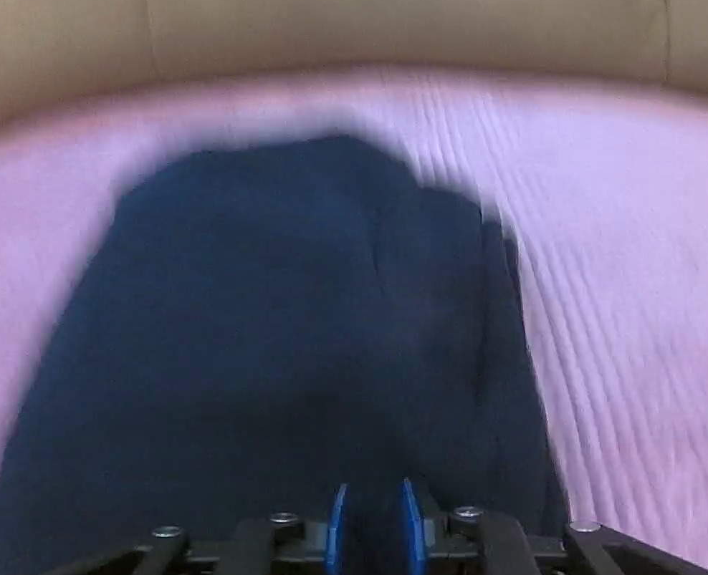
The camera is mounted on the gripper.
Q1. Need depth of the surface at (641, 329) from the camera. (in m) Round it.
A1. 0.30

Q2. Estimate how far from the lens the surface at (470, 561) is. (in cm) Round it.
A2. 8

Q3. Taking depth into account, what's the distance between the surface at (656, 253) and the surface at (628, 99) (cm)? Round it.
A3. 40

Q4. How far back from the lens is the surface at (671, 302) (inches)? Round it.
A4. 13

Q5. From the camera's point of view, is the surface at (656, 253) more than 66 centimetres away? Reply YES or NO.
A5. NO.

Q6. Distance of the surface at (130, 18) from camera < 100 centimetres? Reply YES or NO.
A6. YES.

